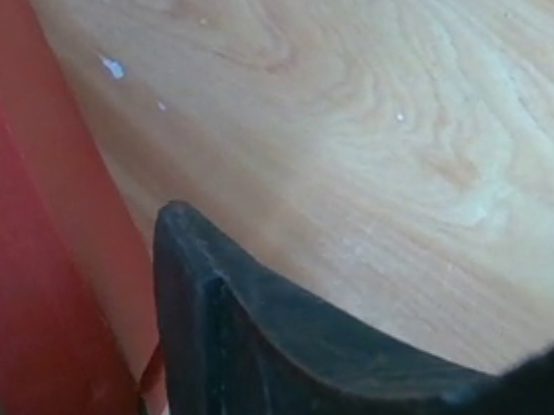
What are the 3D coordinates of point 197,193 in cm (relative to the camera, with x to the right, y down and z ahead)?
(-2.0, -0.3, 21.5)

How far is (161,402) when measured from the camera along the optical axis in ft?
0.48

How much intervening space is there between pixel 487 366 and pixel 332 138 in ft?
0.21

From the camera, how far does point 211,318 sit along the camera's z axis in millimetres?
97

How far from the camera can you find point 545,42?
0.22 m

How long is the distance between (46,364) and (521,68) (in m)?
0.14

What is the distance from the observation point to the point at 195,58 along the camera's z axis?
0.21 m

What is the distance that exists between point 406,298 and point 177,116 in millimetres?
69

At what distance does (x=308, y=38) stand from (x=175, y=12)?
0.03 meters

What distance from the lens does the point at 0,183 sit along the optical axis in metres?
0.12

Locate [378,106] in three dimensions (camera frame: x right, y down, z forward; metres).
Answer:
(0.023, -0.025, 0.217)

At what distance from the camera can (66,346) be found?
124 millimetres

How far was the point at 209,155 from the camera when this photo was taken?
0.705 ft

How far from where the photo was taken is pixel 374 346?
0.09m

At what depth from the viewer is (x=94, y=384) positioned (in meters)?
0.13

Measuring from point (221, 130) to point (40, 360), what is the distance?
104mm

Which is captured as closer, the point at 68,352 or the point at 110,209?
the point at 68,352

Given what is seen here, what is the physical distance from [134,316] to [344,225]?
0.08 meters

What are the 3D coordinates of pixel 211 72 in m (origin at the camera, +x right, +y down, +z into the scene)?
(-0.016, -0.033, 0.214)
